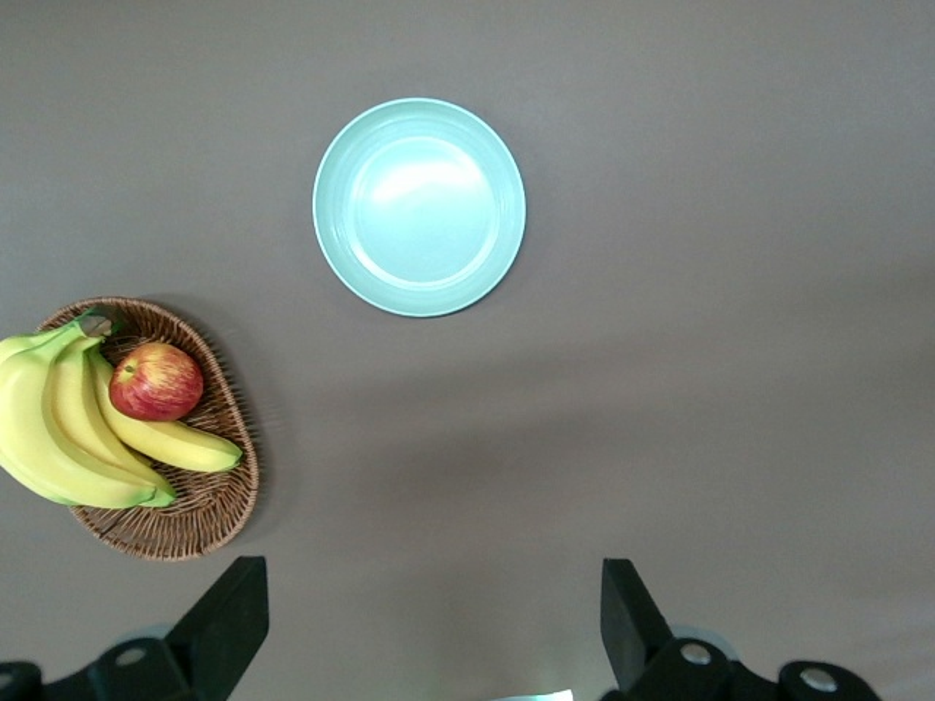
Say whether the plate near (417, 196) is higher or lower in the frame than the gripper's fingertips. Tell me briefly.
The plate near (417, 196) is higher in the frame.
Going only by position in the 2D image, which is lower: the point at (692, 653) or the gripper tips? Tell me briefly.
In the 2D image, the point at (692, 653) appears lower than the gripper tips.
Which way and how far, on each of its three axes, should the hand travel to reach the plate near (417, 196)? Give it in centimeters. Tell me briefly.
4.3 cm to the left, 18.2 cm up and 39.4 cm forward to reach the plate near (417, 196).
